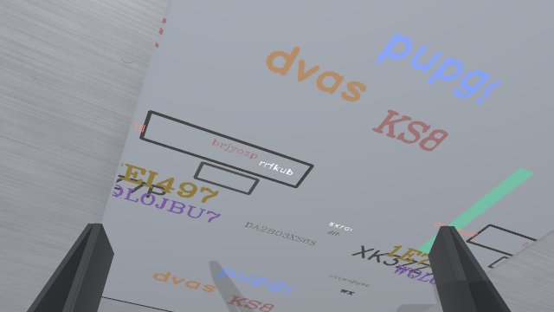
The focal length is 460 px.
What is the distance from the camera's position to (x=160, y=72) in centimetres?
13.8

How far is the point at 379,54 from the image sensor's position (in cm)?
13.1

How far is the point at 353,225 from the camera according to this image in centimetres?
19.1

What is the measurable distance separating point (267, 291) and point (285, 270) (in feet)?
0.07

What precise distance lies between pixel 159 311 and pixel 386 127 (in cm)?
19.4

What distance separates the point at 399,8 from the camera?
0.12 meters

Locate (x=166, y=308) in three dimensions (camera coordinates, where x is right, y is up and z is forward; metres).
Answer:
(-0.060, -0.083, 0.252)

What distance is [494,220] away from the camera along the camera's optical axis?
0.19 metres

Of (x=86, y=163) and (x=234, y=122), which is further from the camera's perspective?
(x=86, y=163)

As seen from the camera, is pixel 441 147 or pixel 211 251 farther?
pixel 211 251

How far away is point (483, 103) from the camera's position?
143 mm

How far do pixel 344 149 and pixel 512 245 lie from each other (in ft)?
0.32

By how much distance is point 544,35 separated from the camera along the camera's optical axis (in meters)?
0.12

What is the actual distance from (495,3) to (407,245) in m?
0.11

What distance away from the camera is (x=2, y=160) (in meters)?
0.18

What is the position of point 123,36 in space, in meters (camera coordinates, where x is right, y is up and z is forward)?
(-0.047, 0.036, 0.141)

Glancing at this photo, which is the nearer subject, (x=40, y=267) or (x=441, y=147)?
(x=441, y=147)
